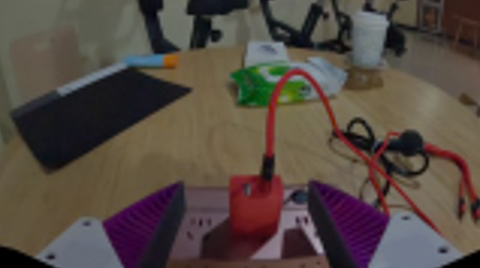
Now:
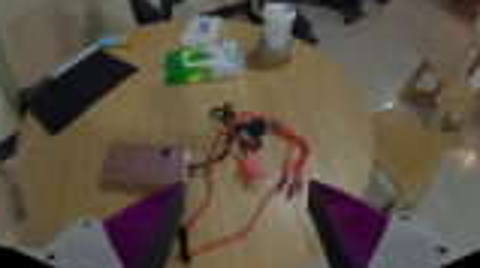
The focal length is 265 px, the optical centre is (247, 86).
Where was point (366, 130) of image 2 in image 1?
out of view
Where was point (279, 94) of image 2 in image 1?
[396, 113]
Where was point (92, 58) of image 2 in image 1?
[119, 77]
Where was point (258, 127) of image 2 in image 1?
[412, 144]
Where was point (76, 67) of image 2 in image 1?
[97, 85]
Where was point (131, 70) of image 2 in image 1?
[182, 91]
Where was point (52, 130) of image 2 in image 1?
[52, 163]
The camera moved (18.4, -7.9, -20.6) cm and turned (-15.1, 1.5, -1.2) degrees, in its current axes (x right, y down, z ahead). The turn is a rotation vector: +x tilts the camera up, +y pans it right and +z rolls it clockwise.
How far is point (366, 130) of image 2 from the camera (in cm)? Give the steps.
Same point in image 1: out of view, so can't triangulate
Depth: about 54.9 cm
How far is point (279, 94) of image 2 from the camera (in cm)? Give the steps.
Same point in image 1: (396, 113)
Lens distortion: too large to triangulate
Depth: about 63.8 cm
